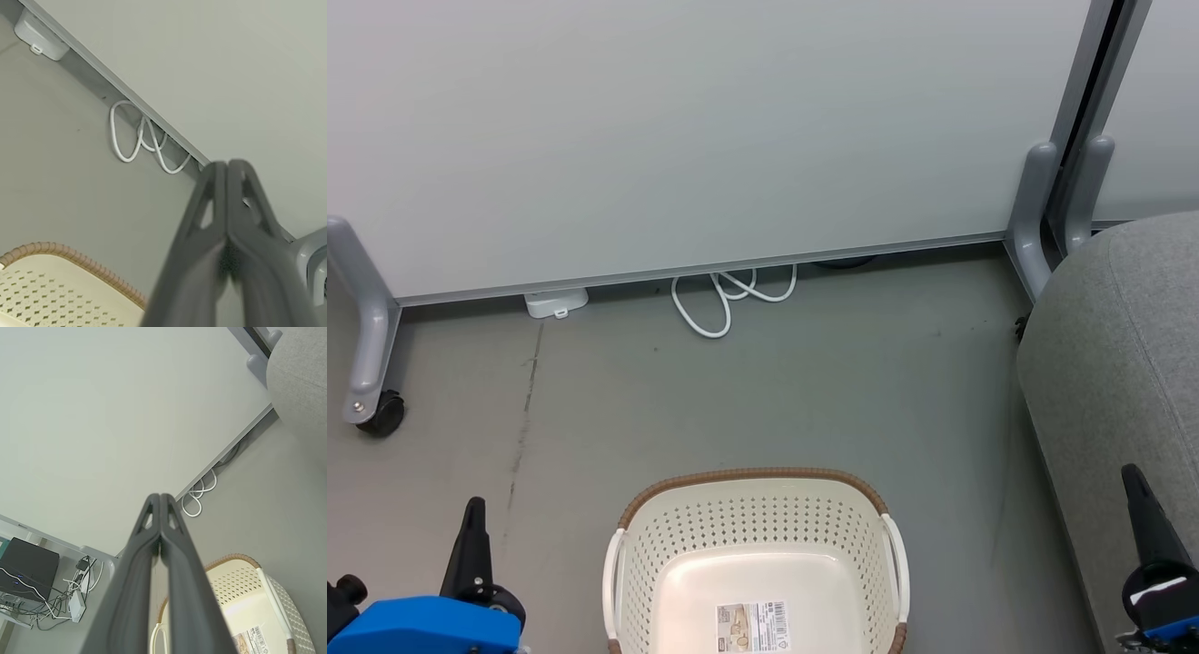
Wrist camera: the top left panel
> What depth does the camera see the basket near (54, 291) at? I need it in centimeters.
48.9cm.
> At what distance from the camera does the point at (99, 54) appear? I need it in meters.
0.760m.
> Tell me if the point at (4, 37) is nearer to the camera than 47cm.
No.
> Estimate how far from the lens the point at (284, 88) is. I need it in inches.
27.9in.
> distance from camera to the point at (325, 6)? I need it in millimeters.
601mm.
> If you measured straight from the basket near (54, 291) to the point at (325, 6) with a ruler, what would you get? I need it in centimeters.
54.4cm.
